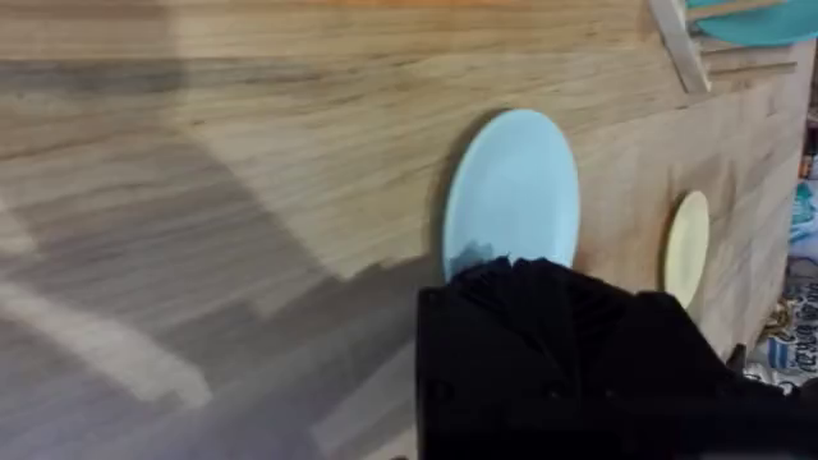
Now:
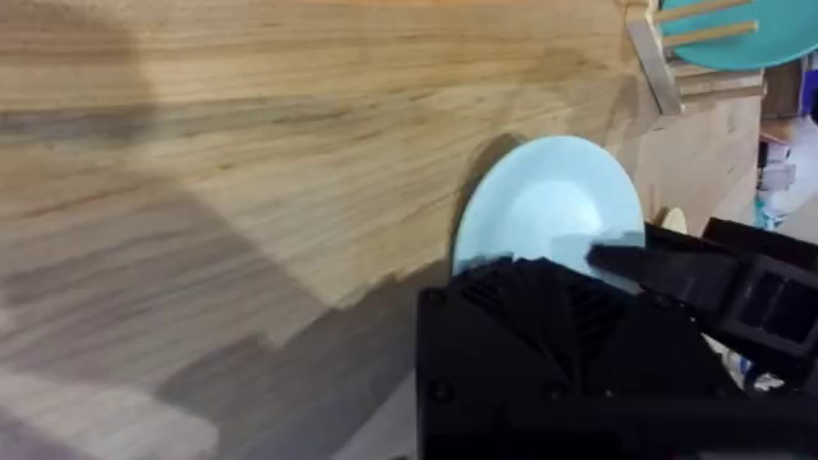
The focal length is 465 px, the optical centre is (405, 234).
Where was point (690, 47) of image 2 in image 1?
[715, 20]
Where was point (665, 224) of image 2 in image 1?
[681, 209]
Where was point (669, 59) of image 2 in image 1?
[693, 33]
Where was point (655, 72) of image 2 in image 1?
[677, 46]
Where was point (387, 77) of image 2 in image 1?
[369, 42]
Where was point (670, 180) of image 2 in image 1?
[694, 162]
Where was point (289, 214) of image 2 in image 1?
[262, 172]
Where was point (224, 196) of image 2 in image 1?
[194, 151]
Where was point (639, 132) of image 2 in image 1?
[658, 110]
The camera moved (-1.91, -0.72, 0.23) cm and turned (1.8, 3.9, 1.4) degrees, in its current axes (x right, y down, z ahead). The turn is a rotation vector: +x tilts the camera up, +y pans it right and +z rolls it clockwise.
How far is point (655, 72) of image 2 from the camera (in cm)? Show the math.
In image 1: (677, 46)
Lens distortion: small
Corrected for the turn = (677, 46) rotated by (-1.8, -3.9, -1.4) degrees = (629, 63)
Disparity in x = 629 - 655 = -26 px
Pixels from centre = 629 - 405 = 224 px
Depth = (focal length * move right - pixels from centre * move ahead) / disparity = (465 * (-1.91) - 224 * 0.23) / (-26) = (-888.15 - 51.52) / (-26) = -939.67 / (-26) = 36.1 cm
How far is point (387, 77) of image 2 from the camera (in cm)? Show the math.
In image 1: (369, 42)
Lens distortion: small
Corrected for the turn = (369, 42) rotated by (-1.8, -3.9, -1.4) degrees = (333, 59)
Disparity in x = 333 - 387 = -54 px
Pixels from centre = 333 - 405 = -72 px
Depth = (focal length * move right - pixels from centre * move ahead) / disparity = (465 * (-1.91) - (-72) * 0.23) / (-54) = (-888.15 - (-16.56)) / (-54) = -871.59 / (-54) = 16.1 cm
